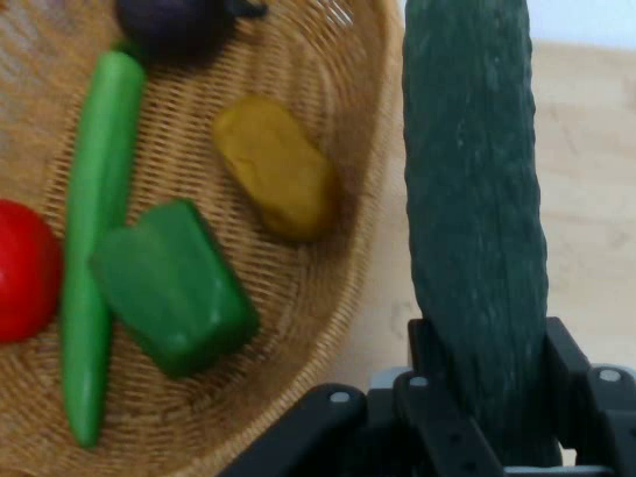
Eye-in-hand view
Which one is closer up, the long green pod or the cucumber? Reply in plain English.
The cucumber sits closer.
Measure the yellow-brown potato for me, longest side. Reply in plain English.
It comes to about 0.090 m.
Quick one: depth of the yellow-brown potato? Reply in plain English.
Its depth is about 0.367 m.
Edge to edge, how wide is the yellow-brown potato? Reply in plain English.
Somewhere near 0.045 m.
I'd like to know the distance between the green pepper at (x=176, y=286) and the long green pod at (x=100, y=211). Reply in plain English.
Approximately 0.092 m.
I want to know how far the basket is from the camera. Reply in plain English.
Approximately 0.336 m.
